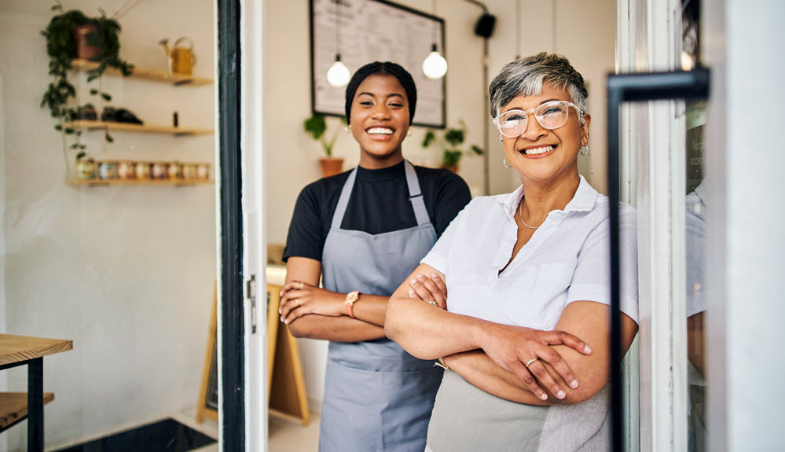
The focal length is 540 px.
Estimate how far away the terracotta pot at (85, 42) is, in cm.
199.5
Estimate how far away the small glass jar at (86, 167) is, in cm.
204.9
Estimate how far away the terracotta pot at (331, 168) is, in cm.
385.0
